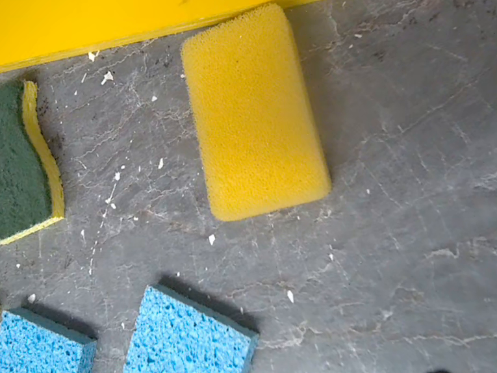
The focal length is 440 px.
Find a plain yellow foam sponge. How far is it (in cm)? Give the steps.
Location: (266, 173)
Endpoints: (226, 22), (274, 210)
Apparent size = √((274 − 226)² + (210 − 22)²) = 194 px
Actual size ≈ 11.3 cm
Distance from the camera = focal length × actual size ÷ apparent size = 440 × 11.3 ÷ 194 = 25.6 cm
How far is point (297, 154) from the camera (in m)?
0.246
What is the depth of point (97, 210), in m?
0.324
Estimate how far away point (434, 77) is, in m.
0.249
